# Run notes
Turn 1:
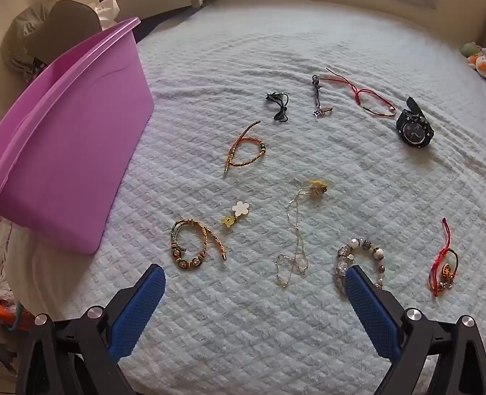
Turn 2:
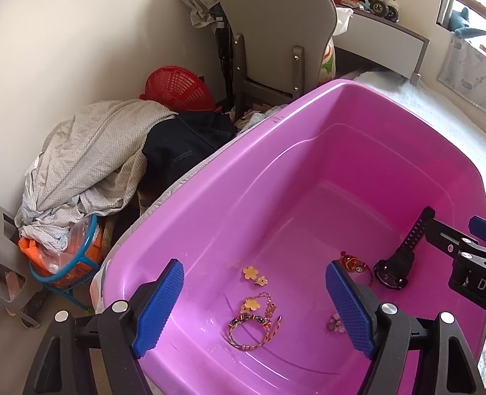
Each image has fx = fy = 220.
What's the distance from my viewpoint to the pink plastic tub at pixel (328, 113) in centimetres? 25.3 centimeters
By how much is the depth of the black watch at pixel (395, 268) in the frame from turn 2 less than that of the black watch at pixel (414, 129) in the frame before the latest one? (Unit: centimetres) 3.7 centimeters
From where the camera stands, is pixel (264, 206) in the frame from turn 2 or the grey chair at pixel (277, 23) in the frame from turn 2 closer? Pixel (264, 206) in the frame from turn 2
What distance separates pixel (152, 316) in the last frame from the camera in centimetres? 7.4 centimeters
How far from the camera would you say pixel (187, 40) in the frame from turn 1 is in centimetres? 56.0 centimeters
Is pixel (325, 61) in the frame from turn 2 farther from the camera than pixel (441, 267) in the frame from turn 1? Yes
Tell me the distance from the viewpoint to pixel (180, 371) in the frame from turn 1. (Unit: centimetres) 17.4 centimeters
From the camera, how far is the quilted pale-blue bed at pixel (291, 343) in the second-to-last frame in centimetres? 17.9 centimeters
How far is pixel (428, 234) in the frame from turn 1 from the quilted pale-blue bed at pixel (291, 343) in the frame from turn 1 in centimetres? 21.3 centimeters
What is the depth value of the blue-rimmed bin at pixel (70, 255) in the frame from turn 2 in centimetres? 50.9 centimeters
